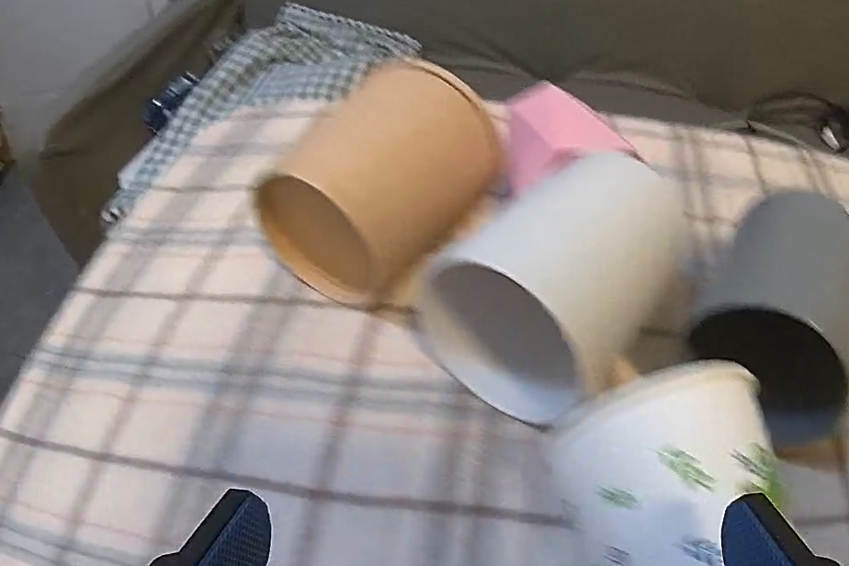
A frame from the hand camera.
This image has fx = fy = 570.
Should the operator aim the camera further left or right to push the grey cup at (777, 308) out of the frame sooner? left
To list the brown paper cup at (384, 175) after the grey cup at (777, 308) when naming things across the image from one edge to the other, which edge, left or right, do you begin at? right
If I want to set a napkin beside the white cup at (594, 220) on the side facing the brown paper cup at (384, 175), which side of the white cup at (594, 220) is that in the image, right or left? left
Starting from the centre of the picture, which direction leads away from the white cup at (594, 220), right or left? left
